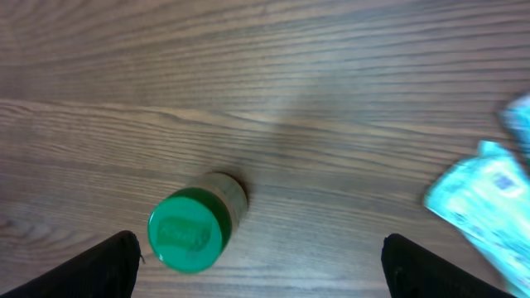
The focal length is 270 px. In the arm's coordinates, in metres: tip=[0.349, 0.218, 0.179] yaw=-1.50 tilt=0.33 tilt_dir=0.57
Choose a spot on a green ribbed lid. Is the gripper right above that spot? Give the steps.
Green ribbed lid: at (190, 226)
Spot straight below the gripper: (293, 157)
Offset right in the image ≈ -0.074 m
Offset up in the image ≈ -0.043 m
Image right, in the arm's axes = (cos(yaw), sin(yaw)) = (cos(-1.50), sin(-1.50)) = (0.071, -0.997)
Image up, in the arm's axes = (-sin(yaw), cos(yaw)) = (0.997, 0.071)
Move = offset right * image right + offset up * image up = -0.074 * (0.071, -0.997) + (-0.043) * (0.997, 0.071) = (-0.048, 0.071) m
Target = tip + move = (0.349, 0.218) + (-0.048, 0.071) = (0.301, 0.289) m
Distance to move = sqrt((-0.048)^2 + 0.071^2) = 0.086 m
Lined up (within 0.02 m)? 0.086 >= 0.02, so no
